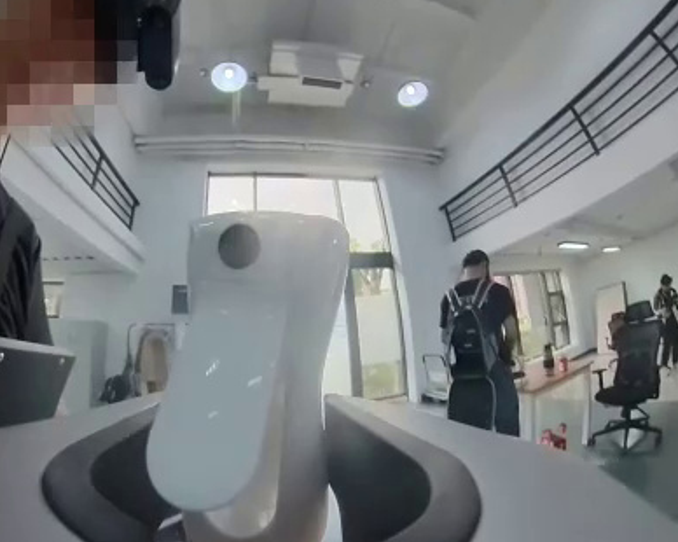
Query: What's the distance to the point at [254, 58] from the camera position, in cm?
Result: 465.8 cm.
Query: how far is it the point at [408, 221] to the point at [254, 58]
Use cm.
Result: 549.6 cm.
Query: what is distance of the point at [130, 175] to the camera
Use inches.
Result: 175.2 in.
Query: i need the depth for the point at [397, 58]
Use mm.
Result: 5540 mm.
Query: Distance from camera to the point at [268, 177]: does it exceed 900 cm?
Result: No.
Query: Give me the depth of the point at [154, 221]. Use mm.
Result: 4789 mm.
